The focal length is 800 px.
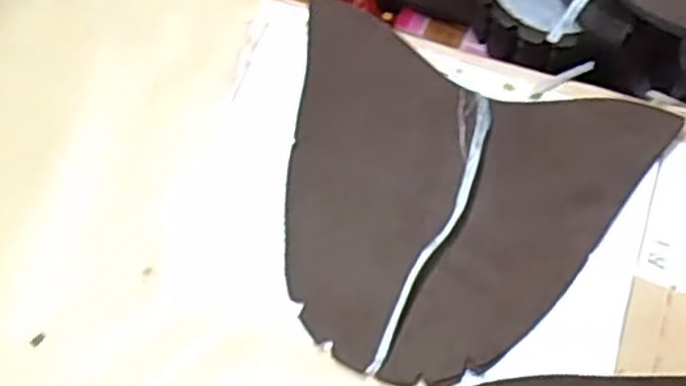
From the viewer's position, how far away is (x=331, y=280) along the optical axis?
0.53m

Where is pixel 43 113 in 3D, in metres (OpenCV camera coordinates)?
(-0.212, -0.056, 0.580)

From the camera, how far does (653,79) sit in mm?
718

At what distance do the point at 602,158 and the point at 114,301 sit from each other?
13.53 inches

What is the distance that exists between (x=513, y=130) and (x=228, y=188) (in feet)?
0.66

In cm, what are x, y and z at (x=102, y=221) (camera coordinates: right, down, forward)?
(-16.4, 1.9, 55.5)

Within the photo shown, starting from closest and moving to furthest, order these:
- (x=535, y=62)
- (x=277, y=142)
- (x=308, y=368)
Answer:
1. (x=308, y=368)
2. (x=277, y=142)
3. (x=535, y=62)

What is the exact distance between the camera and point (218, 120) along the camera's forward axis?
0.57 m

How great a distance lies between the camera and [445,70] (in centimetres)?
57.8

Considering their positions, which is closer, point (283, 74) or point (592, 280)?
point (592, 280)

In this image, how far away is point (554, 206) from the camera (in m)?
0.54

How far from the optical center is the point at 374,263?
528 mm

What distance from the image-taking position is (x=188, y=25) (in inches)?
23.55

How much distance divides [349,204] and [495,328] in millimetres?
129

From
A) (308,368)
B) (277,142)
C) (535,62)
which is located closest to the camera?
(308,368)

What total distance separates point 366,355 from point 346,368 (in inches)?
0.59

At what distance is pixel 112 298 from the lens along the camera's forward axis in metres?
0.53

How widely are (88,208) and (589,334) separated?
34.7cm

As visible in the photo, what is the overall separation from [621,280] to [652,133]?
10.7 cm

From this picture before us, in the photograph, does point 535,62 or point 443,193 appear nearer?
point 443,193

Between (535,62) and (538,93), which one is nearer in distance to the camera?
(538,93)

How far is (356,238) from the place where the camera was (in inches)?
21.18

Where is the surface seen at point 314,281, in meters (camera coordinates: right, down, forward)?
(-0.019, 0.058, 0.527)
